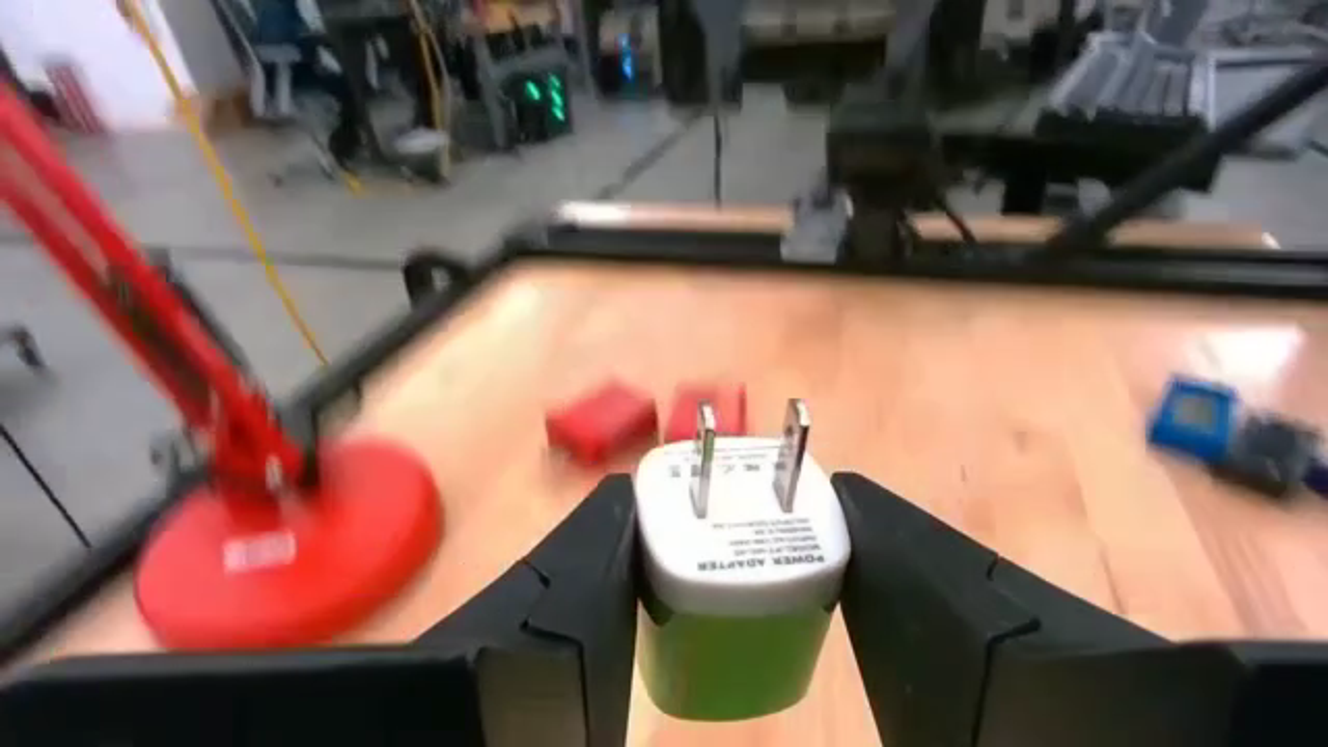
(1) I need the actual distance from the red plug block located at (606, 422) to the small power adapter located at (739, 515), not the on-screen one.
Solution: 0.312 metres
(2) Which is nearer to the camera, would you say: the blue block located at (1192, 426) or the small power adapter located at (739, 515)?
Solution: the small power adapter
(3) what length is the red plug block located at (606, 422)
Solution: 0.067 metres
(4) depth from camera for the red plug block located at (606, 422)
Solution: 0.400 metres
